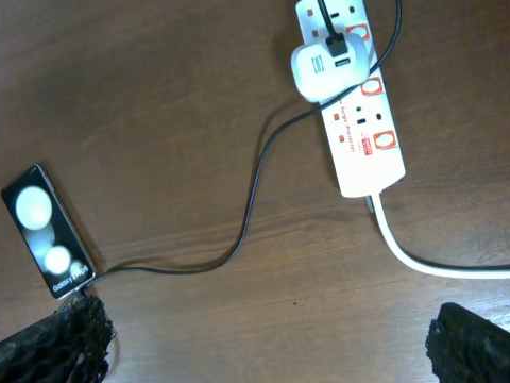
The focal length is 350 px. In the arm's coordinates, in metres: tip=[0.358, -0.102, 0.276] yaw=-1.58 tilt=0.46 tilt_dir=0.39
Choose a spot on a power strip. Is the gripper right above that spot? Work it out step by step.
Power strip: pixel (357, 118)
Where the gripper would land: (323, 221)
Offset right in the picture: about 0.034 m
Offset up in the picture: about 0.105 m
Picture right, in the arm's axes = (cos(yaw), sin(yaw)) = (cos(-1.58), sin(-1.58)) = (-0.009, -1.000)
Picture up, in the arm's axes = (-sin(yaw), cos(yaw)) = (1.000, -0.009)
Move = offset right * picture right + offset up * picture up = 0.034 * (-0.009, -1.000) + 0.105 * (1.000, -0.009) = (0.105, -0.035) m
Target = tip + move = (0.358, -0.102) + (0.105, -0.035) = (0.463, -0.137) m
Length of the move = sqrt(0.105^2 + (-0.035)^2) = 0.111 m
Lined up (within 0.02 m)? 0.111 >= 0.02, so no
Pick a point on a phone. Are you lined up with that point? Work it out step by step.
Phone: pixel (46, 228)
Where the gripper would land: (323, 221)
Offset right in the picture: about -0.349 m
Offset up in the picture: about -0.016 m
Picture right, in the arm's axes = (cos(yaw), sin(yaw)) = (cos(-1.58), sin(-1.58)) = (-0.009, -1.000)
Picture up, in the arm's axes = (-sin(yaw), cos(yaw)) = (1.000, -0.009)
Move = offset right * picture right + offset up * picture up = -0.349 * (-0.009, -1.000) + (-0.016) * (1.000, -0.009) = (-0.013, 0.349) m
Target = tip + move = (0.358, -0.102) + (-0.013, 0.349) = (0.345, 0.247) m
Length of the move = sqrt((-0.013)^2 + 0.349^2) = 0.349 m
Lined up (within 0.02 m)? 0.349 >= 0.02, so no
